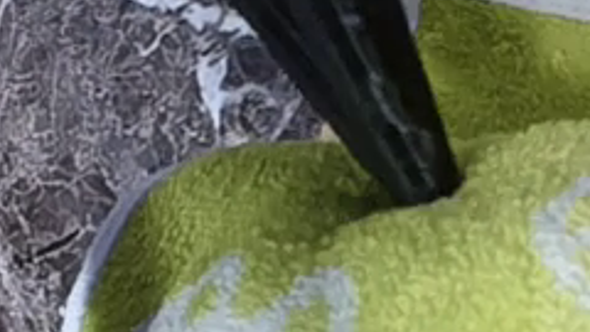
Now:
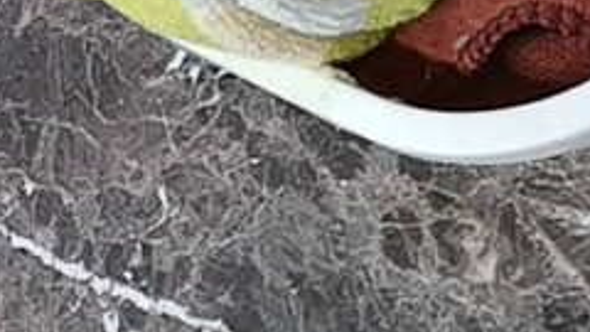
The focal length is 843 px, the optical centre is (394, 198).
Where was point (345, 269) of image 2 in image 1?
out of view
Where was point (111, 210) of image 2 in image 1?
out of view
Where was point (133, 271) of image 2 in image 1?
out of view
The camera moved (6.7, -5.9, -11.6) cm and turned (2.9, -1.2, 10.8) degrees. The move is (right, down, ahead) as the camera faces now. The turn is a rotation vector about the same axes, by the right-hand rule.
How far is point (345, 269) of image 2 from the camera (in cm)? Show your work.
In image 1: out of view, so can't triangulate
Depth by eye: about 26.0 cm
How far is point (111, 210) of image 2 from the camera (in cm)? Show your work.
In image 1: out of view, so can't triangulate
Depth by eye: about 32.5 cm
